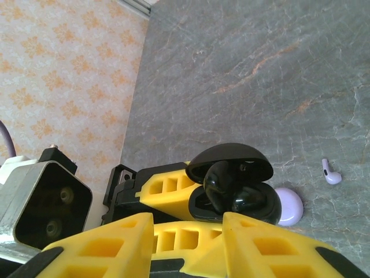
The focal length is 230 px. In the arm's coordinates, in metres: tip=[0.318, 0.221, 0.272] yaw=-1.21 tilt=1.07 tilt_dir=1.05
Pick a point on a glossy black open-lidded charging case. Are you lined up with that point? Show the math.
Glossy black open-lidded charging case: pixel (245, 203)
Spot straight below the gripper: (357, 210)
Gap right in the picture ~ 0.008 m, after correcting for the viewing angle (in raw pixels, the point is left of the landing spot)
Gap up in the picture ~ 0.008 m
Picture right, in the arm's axes = (cos(yaw), sin(yaw)) = (cos(-1.21), sin(-1.21)) = (0.353, -0.936)
Picture up, in the arm's axes = (-sin(yaw), cos(yaw)) = (0.936, 0.353)
Move = gap right * picture right + gap up * picture up = 0.008 * (0.353, -0.936) + 0.008 * (0.936, 0.353) = (0.010, -0.005) m
Goal = tip + move = (0.318, 0.221) + (0.010, -0.005) = (0.328, 0.216) m
Distance to move = sqrt(0.010**2 + (-0.005)**2) = 0.011 m
Lined up (within 0.02 m)? 0.011 < 0.02, so yes
